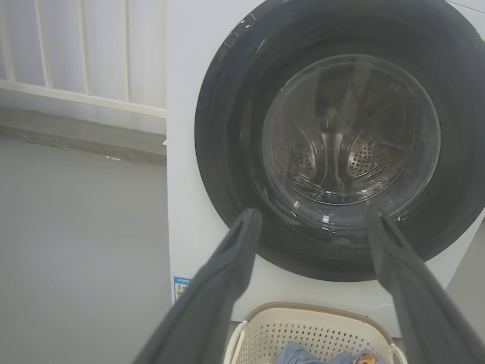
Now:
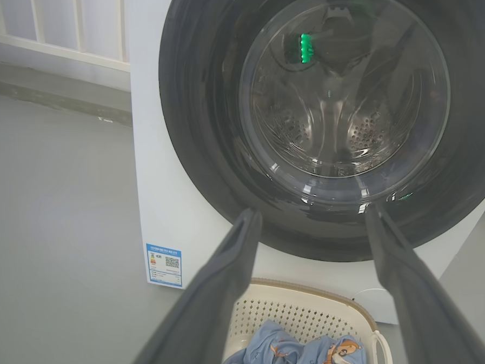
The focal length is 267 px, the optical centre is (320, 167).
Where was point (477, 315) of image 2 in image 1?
[483, 324]
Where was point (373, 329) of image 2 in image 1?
[389, 342]
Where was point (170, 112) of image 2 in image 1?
[202, 158]
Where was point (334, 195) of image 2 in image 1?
[341, 220]
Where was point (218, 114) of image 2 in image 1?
[243, 157]
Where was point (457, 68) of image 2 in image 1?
[444, 108]
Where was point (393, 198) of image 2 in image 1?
[398, 218]
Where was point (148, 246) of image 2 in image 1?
[176, 279]
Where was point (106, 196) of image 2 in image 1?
[121, 232]
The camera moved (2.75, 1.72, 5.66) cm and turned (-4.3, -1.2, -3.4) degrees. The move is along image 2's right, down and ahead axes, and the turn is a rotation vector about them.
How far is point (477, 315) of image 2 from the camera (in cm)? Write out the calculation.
In image 1: (483, 324)
Lens distortion: small
Without the rotation = (483, 324) rotated by (4.3, 1.2, 3.4) degrees = (475, 309)
Parallax in y = 309 - 315 = -6 px, too small to triangulate
Depth ≈ 69.4 cm
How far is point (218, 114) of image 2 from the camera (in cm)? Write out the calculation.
In image 1: (243, 157)
Lens distortion: small
Without the rotation = (243, 157) rotated by (4.3, 1.2, 3.4) degrees = (250, 133)
Parallax in x = 250 - 218 = 32 px
Pixels from centre = 250 - 320 = -70 px
Depth = (focal length · move right - pixels from centre · move ahead) / parallax = (267 · 2.75 - (-70) · 5.66) / 32 = (734.25 - (-396.2)) / 32 = 1130.45 / 32 = 35.3 cm
